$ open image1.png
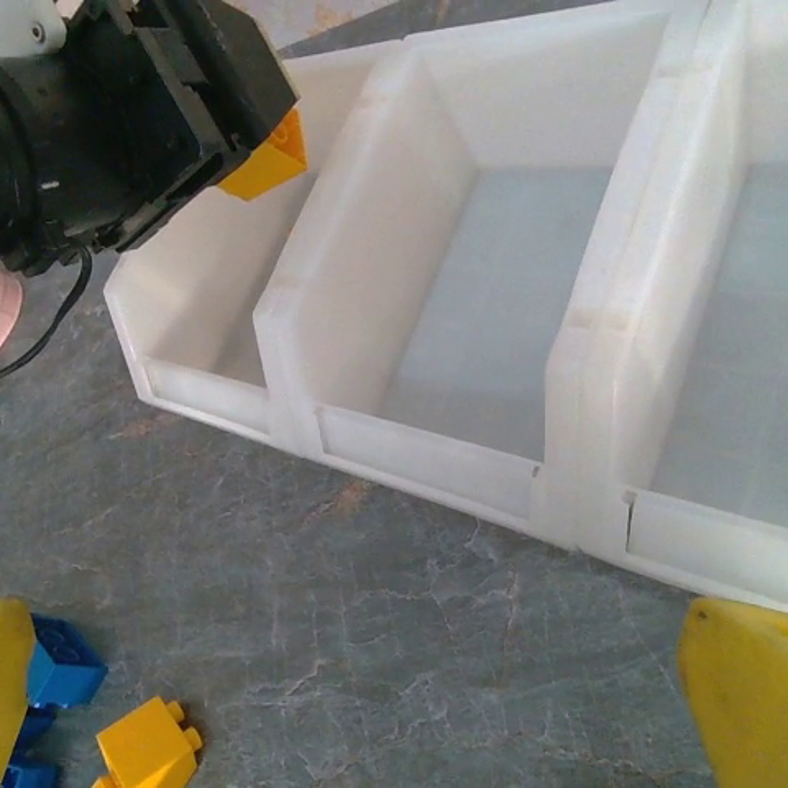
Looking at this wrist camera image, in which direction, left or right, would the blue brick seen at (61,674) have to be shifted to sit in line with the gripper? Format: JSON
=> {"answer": "right"}
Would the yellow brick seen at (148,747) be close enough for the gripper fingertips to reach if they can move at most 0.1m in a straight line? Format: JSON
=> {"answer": false}
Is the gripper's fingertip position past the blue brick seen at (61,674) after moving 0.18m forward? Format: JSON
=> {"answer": true}
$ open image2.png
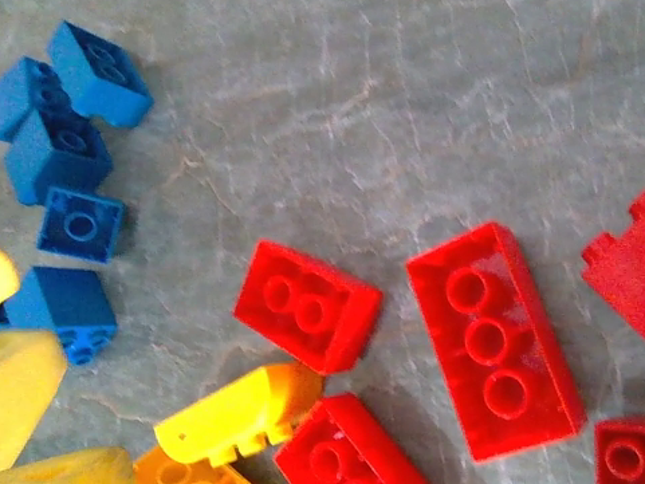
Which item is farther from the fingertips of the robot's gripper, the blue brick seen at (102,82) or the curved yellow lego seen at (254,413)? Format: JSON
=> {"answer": "blue brick"}
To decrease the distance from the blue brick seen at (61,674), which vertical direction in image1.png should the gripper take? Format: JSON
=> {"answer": "down"}
